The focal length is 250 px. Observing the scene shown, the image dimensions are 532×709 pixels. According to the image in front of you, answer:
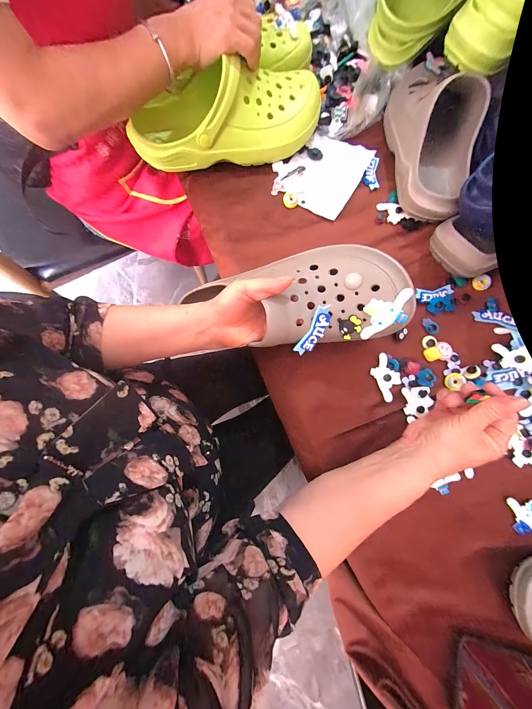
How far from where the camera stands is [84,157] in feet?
1.291

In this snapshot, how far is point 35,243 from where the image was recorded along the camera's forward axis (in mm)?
687

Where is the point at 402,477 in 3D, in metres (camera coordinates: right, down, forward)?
(0.141, 0.128, 0.258)

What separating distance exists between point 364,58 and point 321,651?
5.014 feet

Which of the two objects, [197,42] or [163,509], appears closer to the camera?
[163,509]

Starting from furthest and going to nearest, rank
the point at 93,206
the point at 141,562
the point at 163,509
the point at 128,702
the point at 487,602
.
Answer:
the point at 93,206, the point at 487,602, the point at 163,509, the point at 141,562, the point at 128,702

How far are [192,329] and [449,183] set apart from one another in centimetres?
48.0

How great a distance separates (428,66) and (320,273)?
0.427 meters

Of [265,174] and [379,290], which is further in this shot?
[265,174]

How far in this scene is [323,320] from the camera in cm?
26.6

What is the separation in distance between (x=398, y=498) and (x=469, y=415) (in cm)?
11.0

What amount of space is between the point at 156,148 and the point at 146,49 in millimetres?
92

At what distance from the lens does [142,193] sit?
46.5 centimetres

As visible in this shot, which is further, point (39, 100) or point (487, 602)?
point (487, 602)

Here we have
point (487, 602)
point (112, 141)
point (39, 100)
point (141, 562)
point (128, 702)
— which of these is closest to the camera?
point (128, 702)

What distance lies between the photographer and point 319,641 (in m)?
0.822

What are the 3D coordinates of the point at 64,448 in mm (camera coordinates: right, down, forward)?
(-147, 68, 180)

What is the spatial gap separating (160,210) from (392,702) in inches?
30.03

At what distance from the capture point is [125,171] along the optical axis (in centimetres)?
43.5

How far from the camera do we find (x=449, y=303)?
14.35 inches

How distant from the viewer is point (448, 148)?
382 mm

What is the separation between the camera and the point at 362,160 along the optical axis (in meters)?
0.406

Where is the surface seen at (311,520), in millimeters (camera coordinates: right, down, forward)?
(50, 184, 275)
